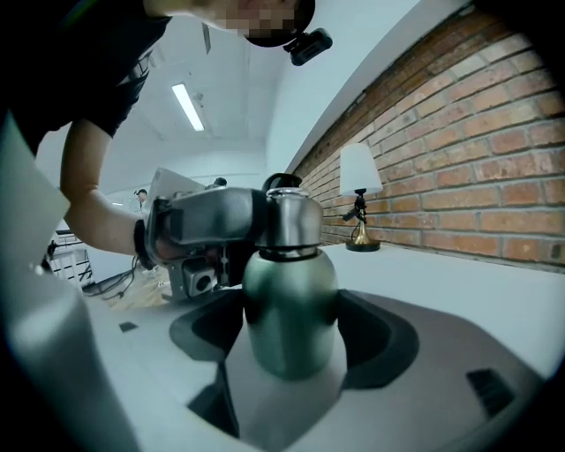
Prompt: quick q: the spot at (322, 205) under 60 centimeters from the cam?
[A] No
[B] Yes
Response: A

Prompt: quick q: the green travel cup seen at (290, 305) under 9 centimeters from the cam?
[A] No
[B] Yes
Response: B

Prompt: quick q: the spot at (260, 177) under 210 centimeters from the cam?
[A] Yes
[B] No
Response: B

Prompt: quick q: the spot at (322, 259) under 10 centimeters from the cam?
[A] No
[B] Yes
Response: B

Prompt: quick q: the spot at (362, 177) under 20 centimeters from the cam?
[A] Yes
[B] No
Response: B

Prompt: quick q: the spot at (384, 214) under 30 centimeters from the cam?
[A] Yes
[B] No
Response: B

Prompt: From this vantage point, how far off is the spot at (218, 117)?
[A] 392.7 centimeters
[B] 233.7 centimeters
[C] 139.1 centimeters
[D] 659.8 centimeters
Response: B

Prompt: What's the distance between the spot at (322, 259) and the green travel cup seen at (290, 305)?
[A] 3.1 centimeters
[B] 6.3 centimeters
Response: A

